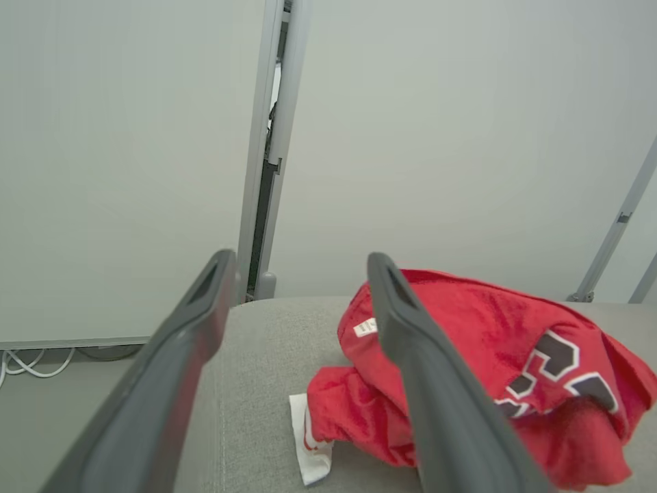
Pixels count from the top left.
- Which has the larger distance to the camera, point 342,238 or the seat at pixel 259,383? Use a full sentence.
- Of point 342,238 and the seat at pixel 259,383, the one sitting further away is point 342,238.
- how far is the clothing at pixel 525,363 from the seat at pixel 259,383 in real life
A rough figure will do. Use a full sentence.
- The seat at pixel 259,383 and the clothing at pixel 525,363 are 0.23 m apart.
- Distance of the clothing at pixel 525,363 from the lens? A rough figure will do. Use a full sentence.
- The clothing at pixel 525,363 appears at a camera distance of 0.21 m.
